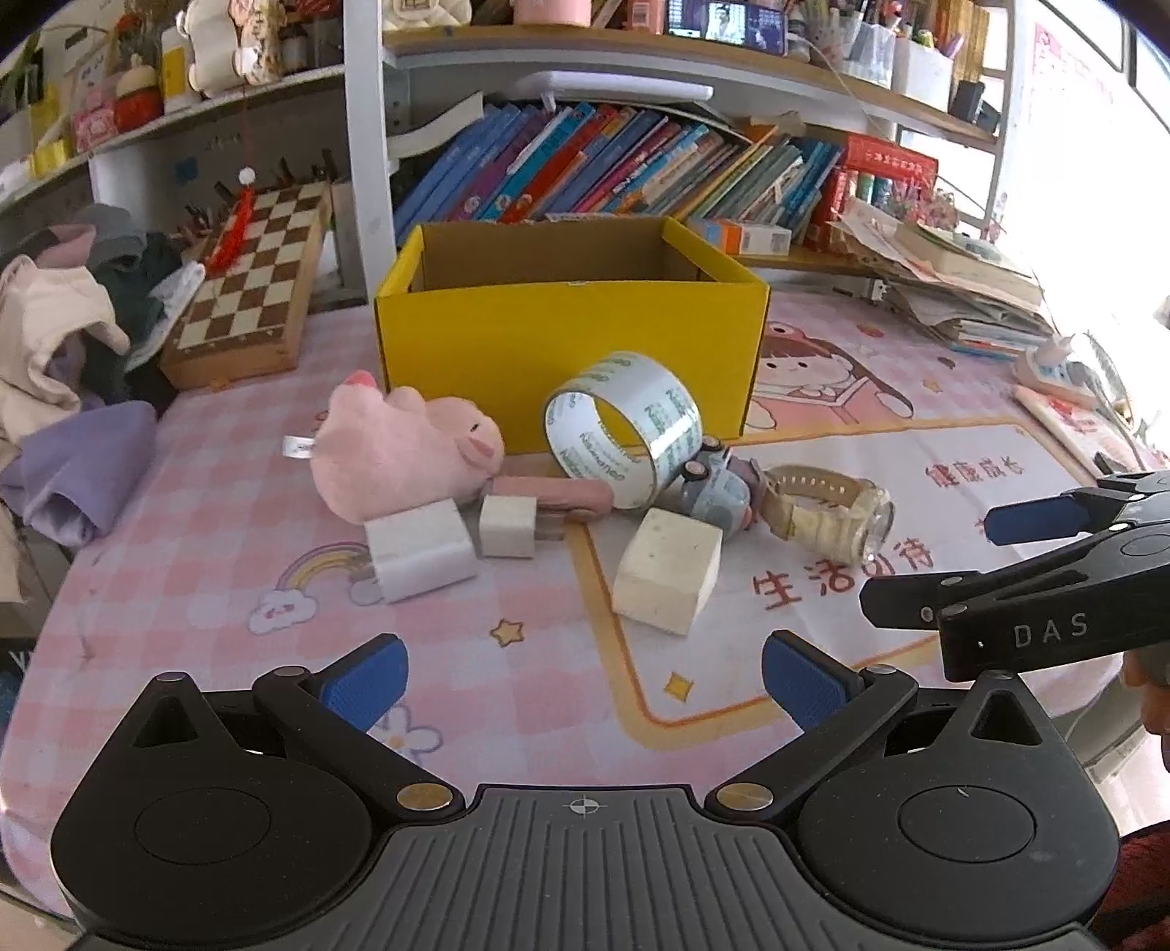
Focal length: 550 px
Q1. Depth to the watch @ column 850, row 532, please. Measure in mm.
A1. Depth: 268 millimetres.

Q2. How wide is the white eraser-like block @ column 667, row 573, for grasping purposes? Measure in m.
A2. It's about 0.046 metres across.

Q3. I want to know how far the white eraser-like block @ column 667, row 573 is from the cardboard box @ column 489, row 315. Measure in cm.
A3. Around 16.9 centimetres, point to point.

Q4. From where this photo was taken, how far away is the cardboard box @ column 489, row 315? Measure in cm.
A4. 28.8 centimetres or so.

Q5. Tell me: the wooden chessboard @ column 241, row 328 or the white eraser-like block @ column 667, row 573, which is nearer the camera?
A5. The white eraser-like block is the nearer one.

